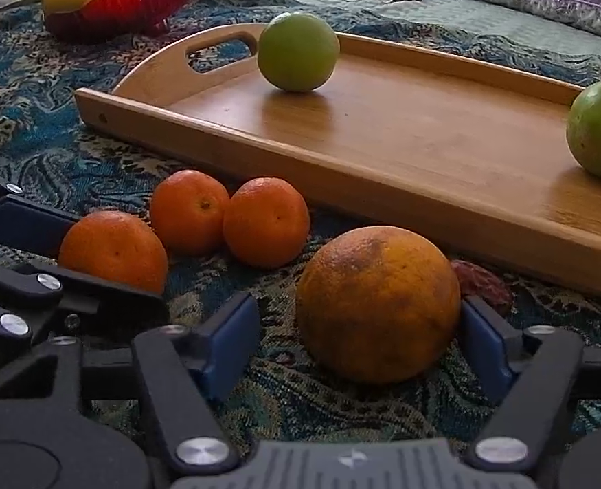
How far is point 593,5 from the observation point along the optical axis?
75.6 centimetres

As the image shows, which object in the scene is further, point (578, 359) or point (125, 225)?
point (125, 225)

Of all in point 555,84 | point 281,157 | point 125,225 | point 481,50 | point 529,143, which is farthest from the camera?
point 481,50

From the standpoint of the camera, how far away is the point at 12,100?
1.050 ft

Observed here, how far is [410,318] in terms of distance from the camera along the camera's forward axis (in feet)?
0.444

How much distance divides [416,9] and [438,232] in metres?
0.685

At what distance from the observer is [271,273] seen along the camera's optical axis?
195mm

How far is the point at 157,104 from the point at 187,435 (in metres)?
0.287

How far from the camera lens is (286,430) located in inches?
5.43

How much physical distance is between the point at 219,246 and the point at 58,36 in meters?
0.443

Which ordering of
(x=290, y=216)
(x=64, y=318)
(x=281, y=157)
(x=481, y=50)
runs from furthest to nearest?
(x=481, y=50)
(x=281, y=157)
(x=290, y=216)
(x=64, y=318)

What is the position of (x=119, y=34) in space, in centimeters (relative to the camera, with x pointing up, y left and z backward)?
(21.9, 20.0, -49.7)

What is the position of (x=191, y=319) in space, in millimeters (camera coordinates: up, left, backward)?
(-26, 37, -171)

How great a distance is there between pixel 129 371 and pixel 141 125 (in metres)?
0.210

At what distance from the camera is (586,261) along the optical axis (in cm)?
17.7

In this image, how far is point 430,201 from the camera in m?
0.201

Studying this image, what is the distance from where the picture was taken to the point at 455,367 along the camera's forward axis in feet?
0.509

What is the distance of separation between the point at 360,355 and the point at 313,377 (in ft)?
0.072

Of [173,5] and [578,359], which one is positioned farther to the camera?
[173,5]

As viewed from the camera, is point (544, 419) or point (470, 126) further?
point (470, 126)

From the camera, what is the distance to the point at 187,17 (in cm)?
63.0

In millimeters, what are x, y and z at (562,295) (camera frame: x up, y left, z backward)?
(-23, -105, -188)

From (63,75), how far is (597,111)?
42.2 centimetres
